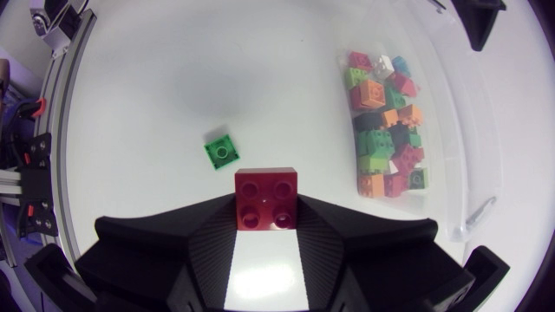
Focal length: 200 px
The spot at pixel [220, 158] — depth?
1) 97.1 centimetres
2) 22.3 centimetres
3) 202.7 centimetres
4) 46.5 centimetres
2
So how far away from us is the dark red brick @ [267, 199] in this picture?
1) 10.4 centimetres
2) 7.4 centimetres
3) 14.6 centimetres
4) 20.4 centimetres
1
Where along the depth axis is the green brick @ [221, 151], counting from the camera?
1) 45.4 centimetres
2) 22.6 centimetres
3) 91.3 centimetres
2
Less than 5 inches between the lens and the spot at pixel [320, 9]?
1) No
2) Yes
1
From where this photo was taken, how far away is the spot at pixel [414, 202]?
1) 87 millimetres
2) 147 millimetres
2
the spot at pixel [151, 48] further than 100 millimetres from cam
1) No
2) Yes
2
